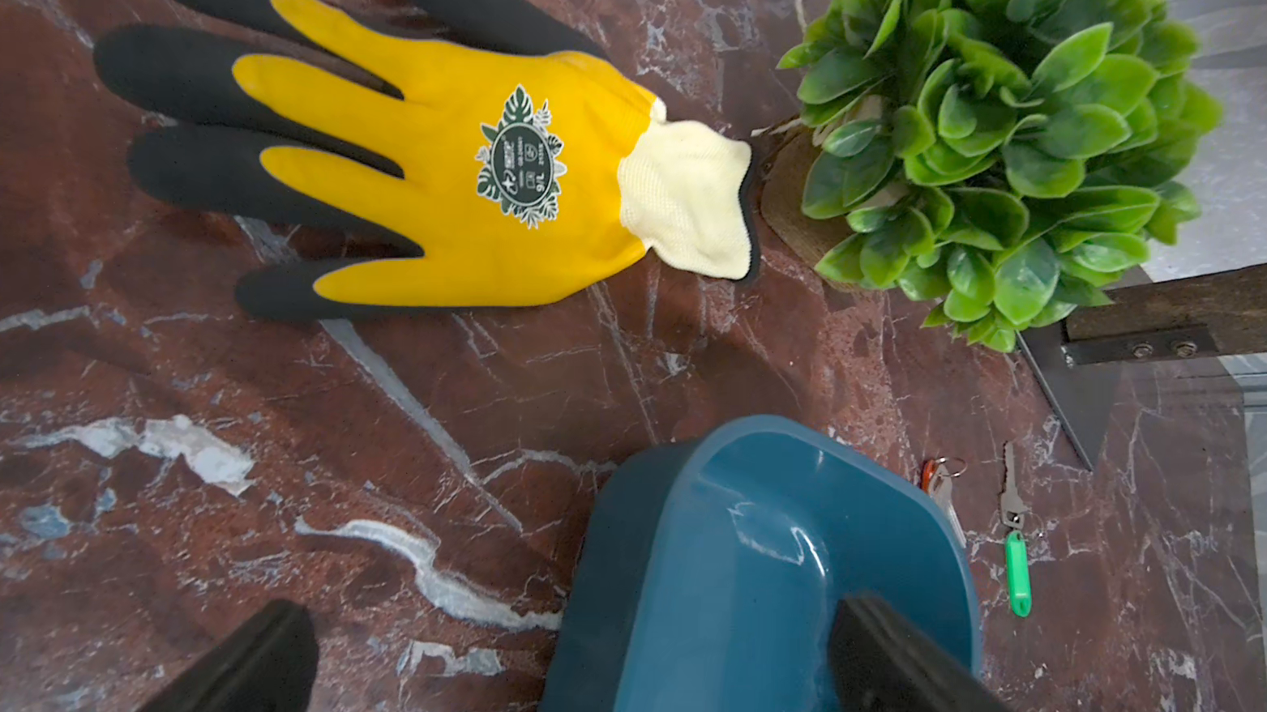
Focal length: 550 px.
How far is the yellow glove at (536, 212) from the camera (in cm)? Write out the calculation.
Real span ≈ 22.2 cm
Edges: (192, 124), (751, 267)
Apparent span = √((751 − 192)² + (267 − 124)²) = 577 px
Depth = focal length × real span / apparent span = 550 × 22.2 / 577 = 21.2 cm
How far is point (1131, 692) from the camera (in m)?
0.397
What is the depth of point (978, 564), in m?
0.336
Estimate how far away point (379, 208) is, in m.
0.176
